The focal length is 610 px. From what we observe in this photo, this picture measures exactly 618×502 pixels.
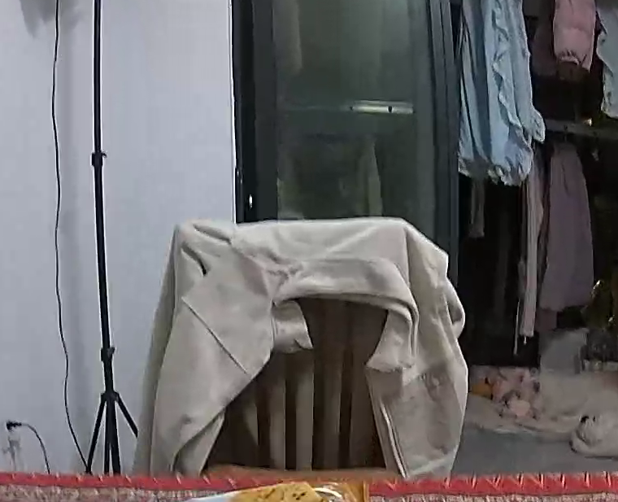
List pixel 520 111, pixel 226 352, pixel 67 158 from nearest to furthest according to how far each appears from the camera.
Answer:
1. pixel 226 352
2. pixel 67 158
3. pixel 520 111

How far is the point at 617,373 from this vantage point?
335.6cm

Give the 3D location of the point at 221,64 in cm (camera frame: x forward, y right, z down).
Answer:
(178.6, -24.8, -58.0)

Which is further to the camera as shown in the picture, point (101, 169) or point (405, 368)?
point (101, 169)

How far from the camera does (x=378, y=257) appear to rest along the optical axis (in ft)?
3.414

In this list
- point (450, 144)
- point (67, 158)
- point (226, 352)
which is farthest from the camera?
point (450, 144)

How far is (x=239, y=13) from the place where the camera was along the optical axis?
1824mm

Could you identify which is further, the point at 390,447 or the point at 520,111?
the point at 520,111

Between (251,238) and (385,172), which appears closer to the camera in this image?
(251,238)

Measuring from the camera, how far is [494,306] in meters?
3.122

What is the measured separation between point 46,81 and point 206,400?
1140 mm

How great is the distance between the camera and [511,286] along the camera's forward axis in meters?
3.086

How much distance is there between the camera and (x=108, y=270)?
1668mm

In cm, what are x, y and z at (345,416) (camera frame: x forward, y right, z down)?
(105.3, 6.7, 29.4)

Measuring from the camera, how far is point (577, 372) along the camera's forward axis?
10.970ft

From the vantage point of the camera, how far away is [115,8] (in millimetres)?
1660

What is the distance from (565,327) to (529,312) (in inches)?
24.20

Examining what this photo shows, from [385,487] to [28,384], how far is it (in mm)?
1252

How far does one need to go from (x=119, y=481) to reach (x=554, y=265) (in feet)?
9.681

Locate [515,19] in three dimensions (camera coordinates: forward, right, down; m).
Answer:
(2.365, 0.881, -1.033)

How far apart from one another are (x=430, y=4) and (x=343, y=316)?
129.3 cm

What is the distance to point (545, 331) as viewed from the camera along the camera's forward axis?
3259mm

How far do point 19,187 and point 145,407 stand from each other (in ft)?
2.555
